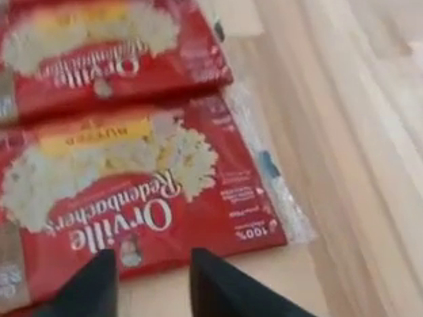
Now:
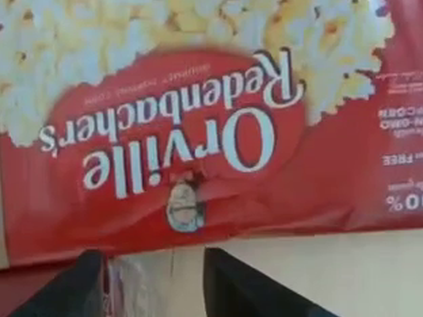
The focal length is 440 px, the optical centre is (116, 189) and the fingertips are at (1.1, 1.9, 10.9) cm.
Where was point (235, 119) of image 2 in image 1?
[149, 205]
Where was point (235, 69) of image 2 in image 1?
[144, 182]
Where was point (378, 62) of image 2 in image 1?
[214, 171]
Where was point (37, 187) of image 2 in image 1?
[45, 253]
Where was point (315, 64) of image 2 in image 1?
[183, 175]
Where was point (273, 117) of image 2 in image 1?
[168, 201]
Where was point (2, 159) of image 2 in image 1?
[23, 241]
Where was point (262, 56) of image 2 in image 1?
[156, 174]
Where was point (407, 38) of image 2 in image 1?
[225, 159]
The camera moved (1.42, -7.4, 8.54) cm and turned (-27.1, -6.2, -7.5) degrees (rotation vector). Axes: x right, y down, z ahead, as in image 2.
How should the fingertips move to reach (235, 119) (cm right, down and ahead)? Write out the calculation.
In image 1: (149, 205)
Lens distortion: small
Corrected for the turn = (149, 205) rotated by (27.1, 6.2, 7.5) degrees = (216, -9)
Parallax in y = -9 - 119 = -128 px
Pixels from centre = -9 - 189 = -198 px
Depth = (focal length × move down - pixels from centre × move ahead) / parallax = (440 × (-7.4) - (-198) × 8.54) / (-128) = (-3256 - (-1690.92)) / (-128) = -1565.08 / (-128) = 12.2 cm
Right of the camera = (x - centre x) × depth / focal length = (235 - 116) × 12.2 / 440 = 3.3 cm
Down from the camera = (y - centre y) × depth / focal length = (119 - 189) × 12.2 / 440 = -1.9 cm
Offset = (right, down, depth) - fingertips = (3.3, -1.9, 12.2) - (1.1, 1.9, 10.9) = (2.2, -3.8, 1.3) cm
Between the fingers? no
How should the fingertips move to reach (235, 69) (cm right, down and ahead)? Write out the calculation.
In image 1: (144, 182)
Lens distortion: small
Corrected for the turn = (144, 182) rotated by (27.1, 6.2, 7.5) degrees = (216, -38)
Parallax in y = -38 - 69 = -107 px
Pixels from centre = -38 - 189 = -227 px
Depth = (focal length × move down - pixels from centre × move ahead) / parallax = (440 × (-7.4) - (-227) × 8.54) / (-107) = (-3256 - (-1938.58)) / (-107) = -1317.42 / (-107) = 12.3 cm
Right of the camera = (x - centre x) × depth / focal length = (235 - 116) × 12.3 / 440 = 3.3 cm
Down from the camera = (y - centre y) × depth / focal length = (69 - 189) × 12.3 / 440 = -3.4 cm
Offset = (right, down, depth) - fingertips = (3.3, -3.4, 12.3) - (1.1, 1.9, 10.9) = (2.2, -5.3, 1.4) cm
Between the fingers? no
